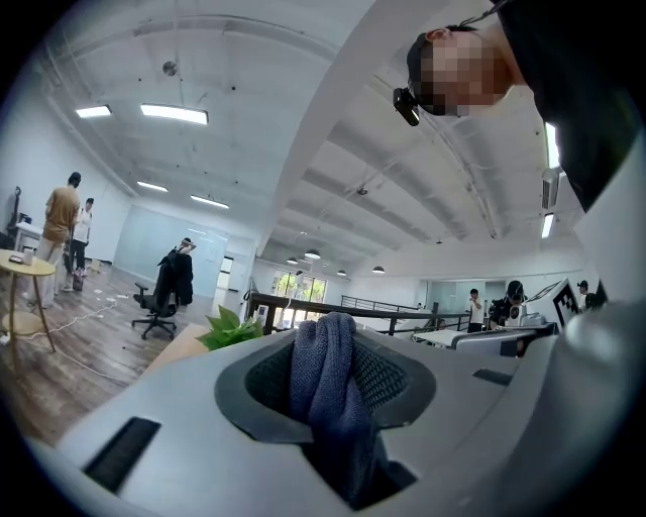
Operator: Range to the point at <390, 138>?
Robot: 203.8 centimeters.
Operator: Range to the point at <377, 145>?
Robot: 225.5 centimeters.
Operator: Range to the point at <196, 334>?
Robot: 63.8 centimeters.
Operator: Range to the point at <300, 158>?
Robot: 117.9 centimeters.
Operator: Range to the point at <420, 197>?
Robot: 314.1 centimeters.
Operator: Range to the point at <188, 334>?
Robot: 59.9 centimeters.
